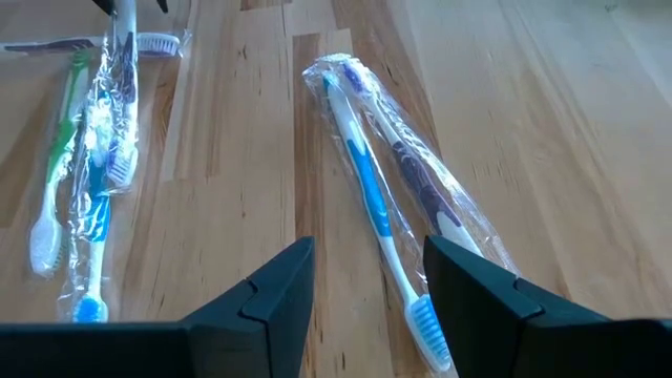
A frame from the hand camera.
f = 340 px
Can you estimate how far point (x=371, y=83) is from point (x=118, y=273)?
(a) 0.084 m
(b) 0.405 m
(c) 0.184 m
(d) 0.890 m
c
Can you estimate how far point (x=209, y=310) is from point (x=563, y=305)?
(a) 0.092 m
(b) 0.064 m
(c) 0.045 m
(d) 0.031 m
b
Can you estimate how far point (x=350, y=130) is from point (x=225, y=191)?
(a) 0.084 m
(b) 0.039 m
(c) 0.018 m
a
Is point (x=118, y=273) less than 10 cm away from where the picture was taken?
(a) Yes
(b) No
b
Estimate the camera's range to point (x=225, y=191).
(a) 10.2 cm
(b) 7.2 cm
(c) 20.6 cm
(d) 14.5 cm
c
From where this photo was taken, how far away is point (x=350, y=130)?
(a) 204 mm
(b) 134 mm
a
